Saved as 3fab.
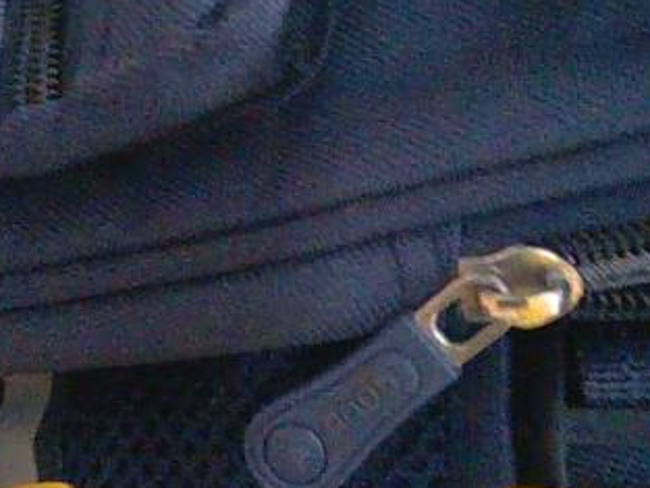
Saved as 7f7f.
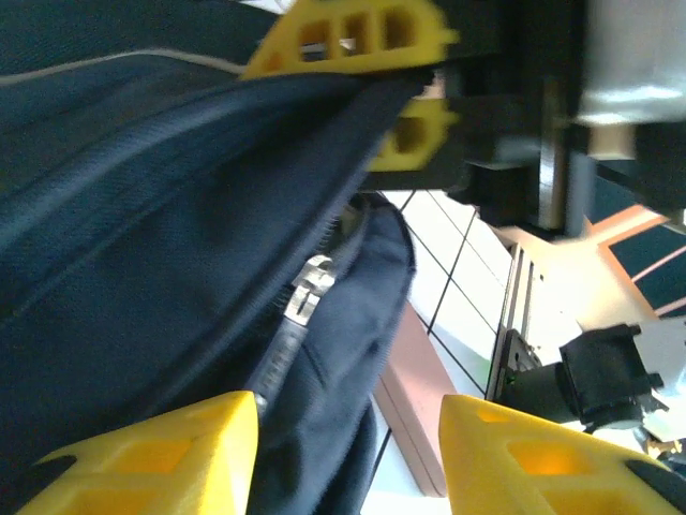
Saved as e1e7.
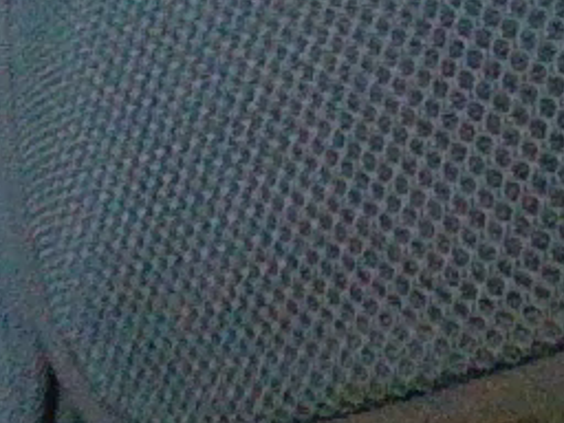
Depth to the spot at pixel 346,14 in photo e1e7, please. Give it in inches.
3.3in
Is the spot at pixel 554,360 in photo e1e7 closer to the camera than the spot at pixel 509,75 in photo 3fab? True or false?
true
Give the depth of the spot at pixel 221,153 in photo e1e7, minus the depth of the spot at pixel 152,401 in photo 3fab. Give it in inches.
-1.0in
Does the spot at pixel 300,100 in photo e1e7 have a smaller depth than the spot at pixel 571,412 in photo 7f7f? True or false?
true
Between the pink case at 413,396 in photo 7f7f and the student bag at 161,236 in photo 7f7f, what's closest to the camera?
the student bag
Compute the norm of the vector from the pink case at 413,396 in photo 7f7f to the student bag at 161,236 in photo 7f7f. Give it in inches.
11.4in
